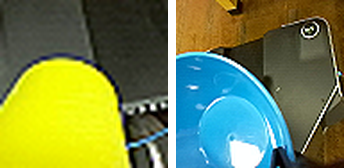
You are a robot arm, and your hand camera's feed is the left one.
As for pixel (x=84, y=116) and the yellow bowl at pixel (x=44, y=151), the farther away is pixel (x=84, y=116).
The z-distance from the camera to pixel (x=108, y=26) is 21.2 in.
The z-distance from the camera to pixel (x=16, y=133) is 5.1 in.
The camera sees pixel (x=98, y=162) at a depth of 4.7 in.
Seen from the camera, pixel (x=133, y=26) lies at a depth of 21.8 in.
